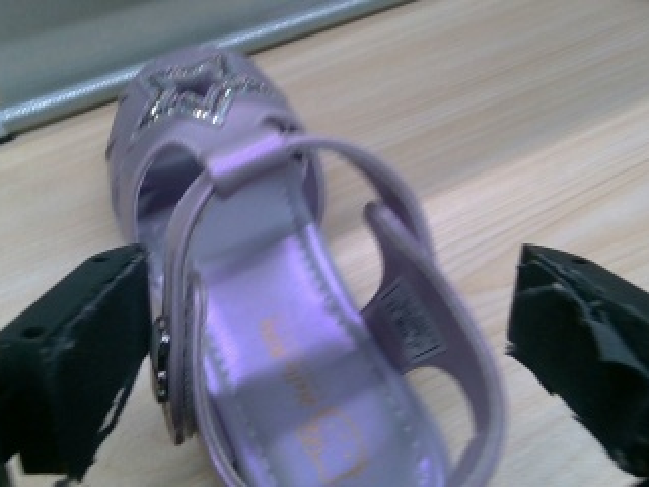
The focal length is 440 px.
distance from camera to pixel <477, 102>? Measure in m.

0.204 m

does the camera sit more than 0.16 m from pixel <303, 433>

no

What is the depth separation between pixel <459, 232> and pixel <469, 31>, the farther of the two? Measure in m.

0.064 m

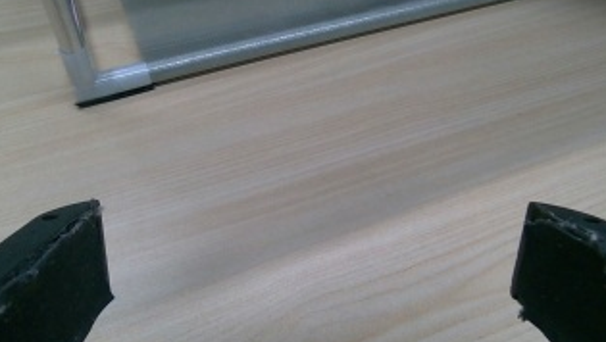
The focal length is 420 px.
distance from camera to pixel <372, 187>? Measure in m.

0.178 m

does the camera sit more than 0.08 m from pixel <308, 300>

yes

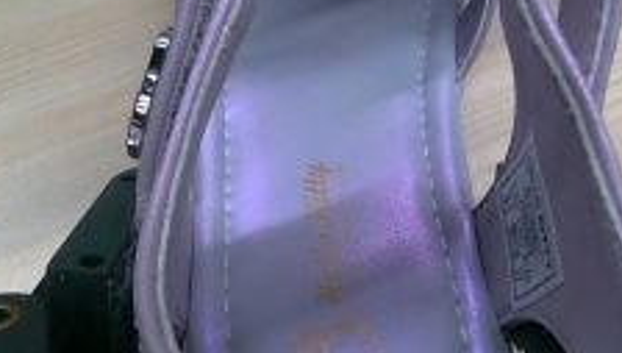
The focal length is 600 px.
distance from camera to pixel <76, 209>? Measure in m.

0.124 m

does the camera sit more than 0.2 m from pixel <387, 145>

no

